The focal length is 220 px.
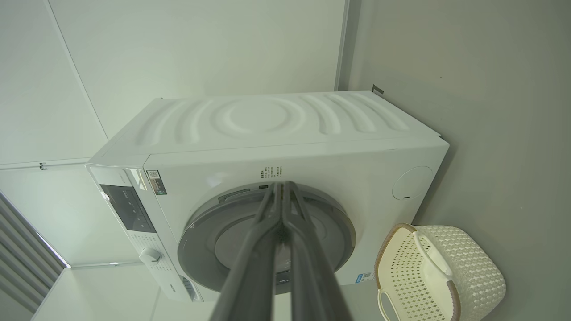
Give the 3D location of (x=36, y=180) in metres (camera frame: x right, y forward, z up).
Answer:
(-1.065, 0.898, -0.099)

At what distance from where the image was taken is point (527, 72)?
1.016ft

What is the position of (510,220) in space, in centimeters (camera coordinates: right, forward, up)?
(38.0, 35.8, -10.7)

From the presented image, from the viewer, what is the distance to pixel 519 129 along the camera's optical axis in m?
0.331

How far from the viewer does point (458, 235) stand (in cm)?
42.6

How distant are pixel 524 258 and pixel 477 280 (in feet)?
0.273

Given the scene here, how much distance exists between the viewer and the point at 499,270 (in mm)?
383

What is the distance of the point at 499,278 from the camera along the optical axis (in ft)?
1.228

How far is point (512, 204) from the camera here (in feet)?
1.153

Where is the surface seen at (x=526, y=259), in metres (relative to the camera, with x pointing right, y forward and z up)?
(0.400, 0.345, -0.170)

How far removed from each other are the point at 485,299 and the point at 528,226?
0.147 meters

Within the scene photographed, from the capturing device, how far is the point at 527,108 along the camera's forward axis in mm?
316

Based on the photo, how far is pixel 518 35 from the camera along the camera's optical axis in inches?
12.25

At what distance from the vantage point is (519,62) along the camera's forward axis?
1.038ft
